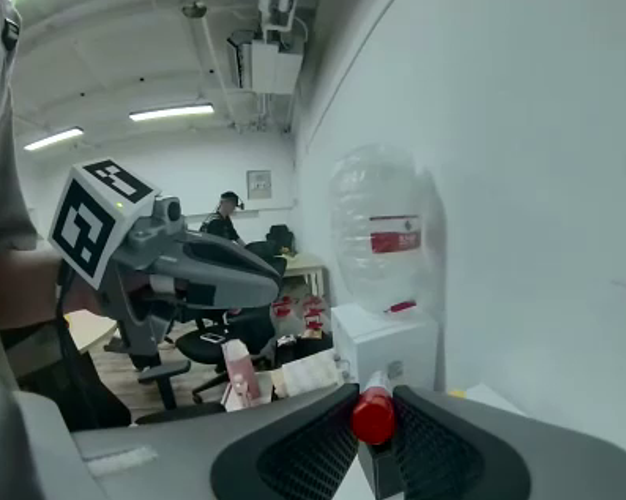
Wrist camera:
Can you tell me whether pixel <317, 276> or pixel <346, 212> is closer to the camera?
pixel <346, 212>
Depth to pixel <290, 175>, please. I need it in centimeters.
about 466.4 cm
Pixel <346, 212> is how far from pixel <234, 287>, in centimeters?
about 52.3 cm
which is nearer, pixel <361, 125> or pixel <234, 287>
pixel <234, 287>
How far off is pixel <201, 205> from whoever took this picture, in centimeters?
about 448.5 cm
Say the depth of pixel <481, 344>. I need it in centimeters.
about 46.8 cm
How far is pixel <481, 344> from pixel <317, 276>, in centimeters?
about 176.8 cm
